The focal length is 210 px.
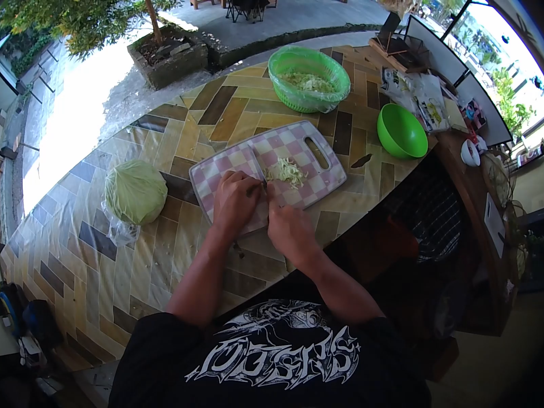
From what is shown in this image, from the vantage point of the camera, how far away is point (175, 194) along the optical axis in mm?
467

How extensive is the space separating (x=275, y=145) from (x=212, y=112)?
0.705 ft

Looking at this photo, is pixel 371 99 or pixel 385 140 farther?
pixel 371 99

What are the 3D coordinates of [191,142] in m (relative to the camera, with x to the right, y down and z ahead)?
(-0.211, -0.164, 0.508)

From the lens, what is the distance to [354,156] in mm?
553

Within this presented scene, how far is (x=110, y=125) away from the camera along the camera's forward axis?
158.0cm

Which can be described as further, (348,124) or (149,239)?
(348,124)

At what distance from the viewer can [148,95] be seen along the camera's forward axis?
5.627ft

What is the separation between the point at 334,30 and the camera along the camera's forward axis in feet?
7.875

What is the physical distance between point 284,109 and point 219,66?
205.0cm

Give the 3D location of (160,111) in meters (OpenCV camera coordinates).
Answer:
(-0.338, -0.283, 0.527)

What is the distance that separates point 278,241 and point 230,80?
52.6 cm

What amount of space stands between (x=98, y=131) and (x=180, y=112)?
1906 millimetres

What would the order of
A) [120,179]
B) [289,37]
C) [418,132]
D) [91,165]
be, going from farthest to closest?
[289,37] → [418,132] → [91,165] → [120,179]

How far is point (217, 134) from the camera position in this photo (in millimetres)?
525

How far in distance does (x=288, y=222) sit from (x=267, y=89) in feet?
1.439

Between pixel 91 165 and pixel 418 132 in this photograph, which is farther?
pixel 418 132

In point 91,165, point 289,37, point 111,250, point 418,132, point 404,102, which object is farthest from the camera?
point 289,37

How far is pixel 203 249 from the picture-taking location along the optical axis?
1.278 ft

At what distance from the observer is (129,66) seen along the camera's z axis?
1.751 m

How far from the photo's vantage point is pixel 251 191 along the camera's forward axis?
441mm

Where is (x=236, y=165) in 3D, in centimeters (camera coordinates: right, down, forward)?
(-8.6, -9.4, 49.8)

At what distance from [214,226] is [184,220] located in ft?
0.340
